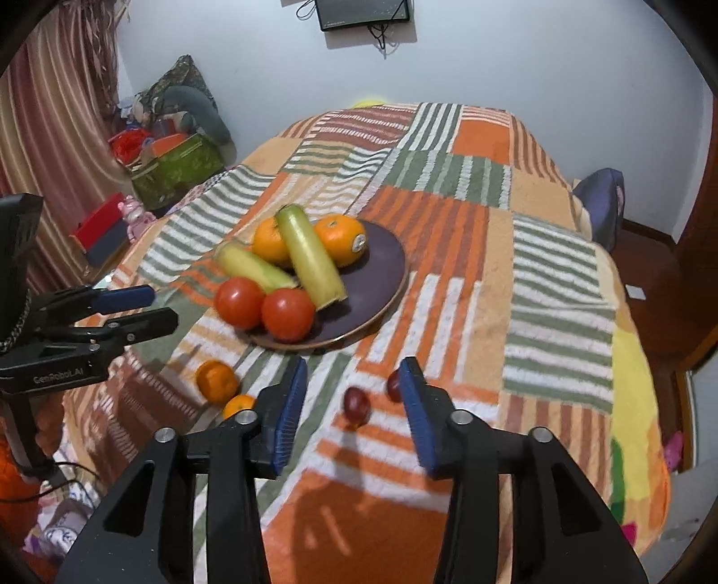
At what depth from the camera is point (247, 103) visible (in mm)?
1194

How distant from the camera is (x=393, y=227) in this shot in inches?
13.10

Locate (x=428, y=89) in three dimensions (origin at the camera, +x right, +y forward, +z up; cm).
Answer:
(35.3, 96.6, 94.9)

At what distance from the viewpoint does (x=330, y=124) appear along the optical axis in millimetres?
521

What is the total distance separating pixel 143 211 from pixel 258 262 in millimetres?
905

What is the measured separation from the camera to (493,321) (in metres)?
0.224

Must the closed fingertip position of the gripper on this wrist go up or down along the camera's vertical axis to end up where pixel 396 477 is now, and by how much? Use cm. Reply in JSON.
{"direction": "down", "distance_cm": 8.3}

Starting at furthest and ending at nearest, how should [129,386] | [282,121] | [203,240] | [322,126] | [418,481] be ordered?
[282,121], [322,126], [203,240], [129,386], [418,481]

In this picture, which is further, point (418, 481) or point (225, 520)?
point (418, 481)

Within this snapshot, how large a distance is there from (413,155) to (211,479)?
0.513m

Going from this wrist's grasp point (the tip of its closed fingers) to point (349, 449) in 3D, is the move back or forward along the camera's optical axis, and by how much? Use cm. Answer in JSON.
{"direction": "forward", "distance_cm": 4.3}

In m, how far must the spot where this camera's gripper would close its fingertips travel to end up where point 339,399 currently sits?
0.081

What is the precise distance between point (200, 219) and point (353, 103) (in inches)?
43.54

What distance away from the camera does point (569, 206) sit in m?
0.339

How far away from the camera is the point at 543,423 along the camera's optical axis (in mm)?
153

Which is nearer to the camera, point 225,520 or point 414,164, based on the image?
point 225,520

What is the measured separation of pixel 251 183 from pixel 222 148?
1361 mm

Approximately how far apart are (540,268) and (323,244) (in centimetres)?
23.9

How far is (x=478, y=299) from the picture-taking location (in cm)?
24.0

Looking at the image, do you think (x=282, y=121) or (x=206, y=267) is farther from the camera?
(x=282, y=121)

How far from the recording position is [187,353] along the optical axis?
0.249 m

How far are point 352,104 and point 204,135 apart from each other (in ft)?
2.867

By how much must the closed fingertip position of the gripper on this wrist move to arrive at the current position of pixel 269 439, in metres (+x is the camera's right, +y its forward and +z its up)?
(-0.024, -0.060, -0.003)

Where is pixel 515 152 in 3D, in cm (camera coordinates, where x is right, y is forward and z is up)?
(32.4, 42.2, 28.7)

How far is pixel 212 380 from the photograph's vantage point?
19.4cm

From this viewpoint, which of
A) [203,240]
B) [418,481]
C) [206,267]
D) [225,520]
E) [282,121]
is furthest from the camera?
[282,121]

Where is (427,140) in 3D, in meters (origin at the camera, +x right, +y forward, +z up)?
(0.150, 0.472, 0.311)
